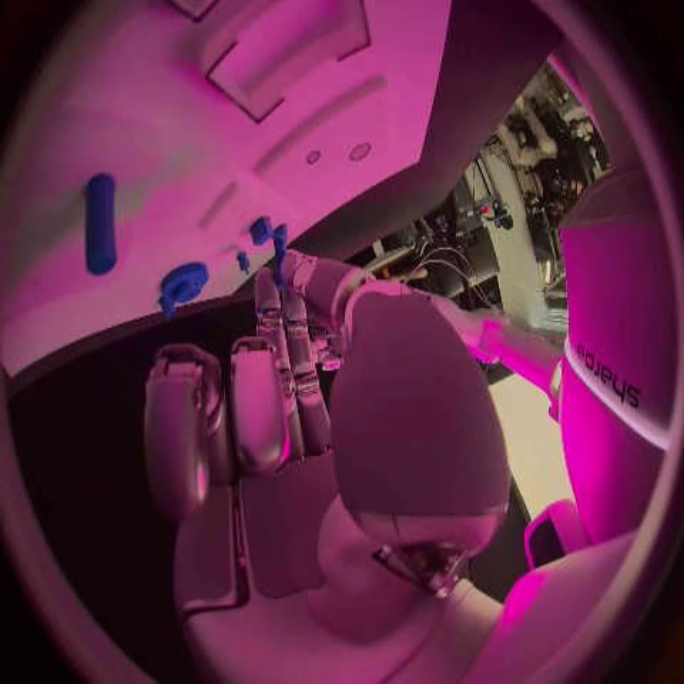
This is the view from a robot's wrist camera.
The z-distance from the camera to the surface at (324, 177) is 16.7 cm.
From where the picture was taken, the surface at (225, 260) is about 21.7 cm away.
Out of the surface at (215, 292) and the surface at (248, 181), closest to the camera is the surface at (248, 181).
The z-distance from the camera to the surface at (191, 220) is 12.0 cm.
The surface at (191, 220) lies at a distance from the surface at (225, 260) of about 10.0 cm.
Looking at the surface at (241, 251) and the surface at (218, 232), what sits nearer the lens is the surface at (218, 232).
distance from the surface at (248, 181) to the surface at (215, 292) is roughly 22.4 cm
